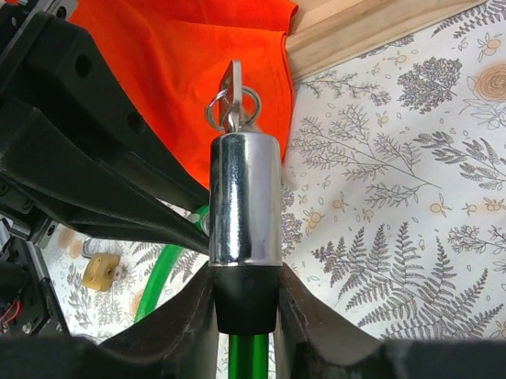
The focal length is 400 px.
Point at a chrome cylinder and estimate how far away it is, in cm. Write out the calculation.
Position in the image: (246, 234)
Edges: (245, 131), (245, 264)
Size in the image = 264 - 131 = 133 px
Actual size ≈ 4.0 cm
Depth = focal length * actual size / size in the image = 400 * 4.0 / 133 = 12.0 cm
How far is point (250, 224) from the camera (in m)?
0.117
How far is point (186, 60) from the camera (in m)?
0.506
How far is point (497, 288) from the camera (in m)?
0.292
